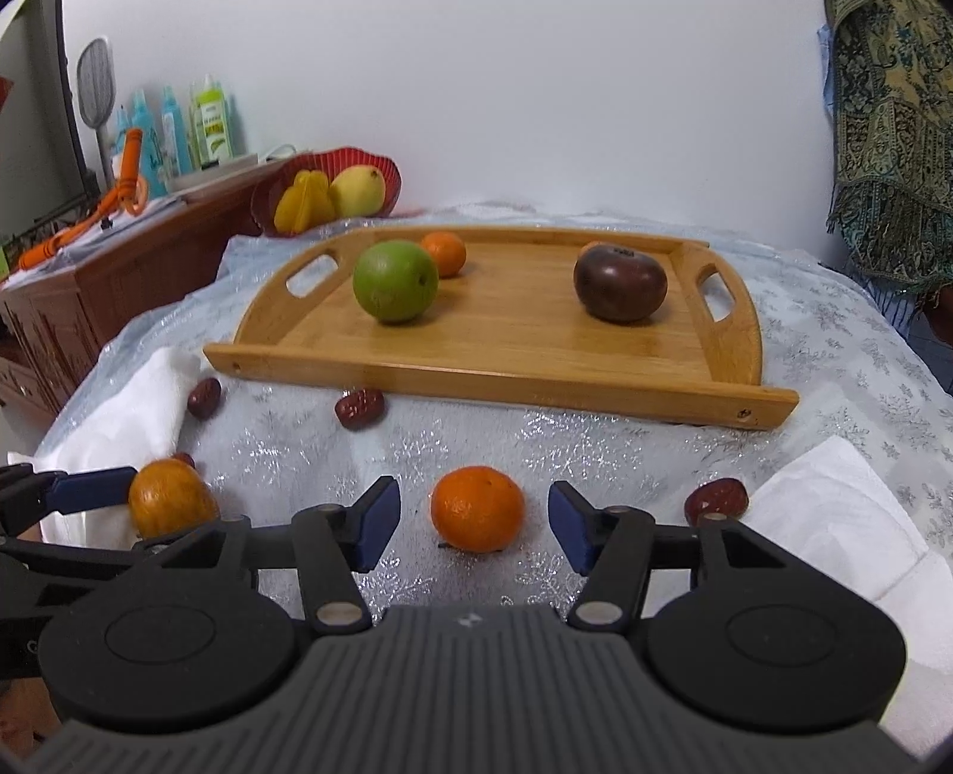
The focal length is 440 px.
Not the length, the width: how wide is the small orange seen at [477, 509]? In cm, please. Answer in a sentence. The real-world width of the small orange seen at [477, 509] is close to 3.9 cm.
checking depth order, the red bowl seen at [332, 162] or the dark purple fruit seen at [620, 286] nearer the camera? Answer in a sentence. In this photo, of the red bowl seen at [332, 162] and the dark purple fruit seen at [620, 286], the one closer to the camera is the dark purple fruit.
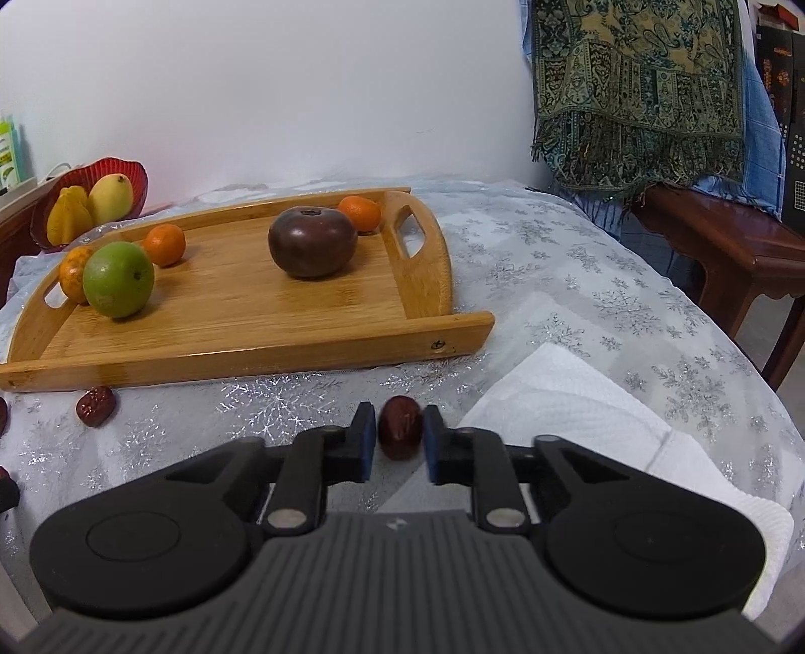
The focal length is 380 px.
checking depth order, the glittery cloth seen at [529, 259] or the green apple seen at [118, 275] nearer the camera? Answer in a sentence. In this photo, of the glittery cloth seen at [529, 259] and the green apple seen at [118, 275], the one closer to the camera is the green apple.
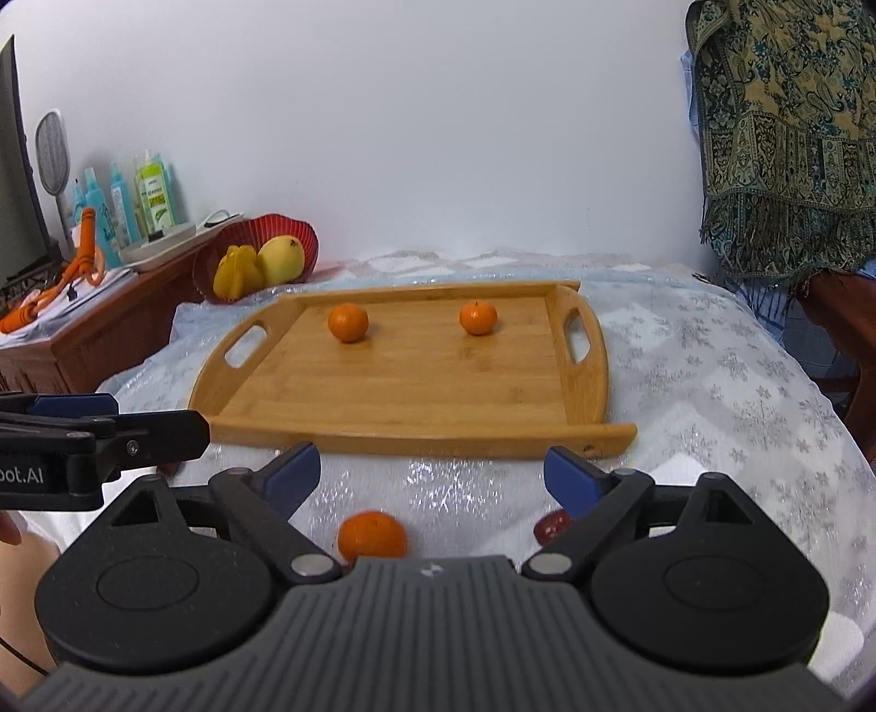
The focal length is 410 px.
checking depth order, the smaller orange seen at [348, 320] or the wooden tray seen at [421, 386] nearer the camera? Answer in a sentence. In this photo, of the smaller orange seen at [348, 320] and the wooden tray seen at [421, 386], the one closer to the camera is the wooden tray.
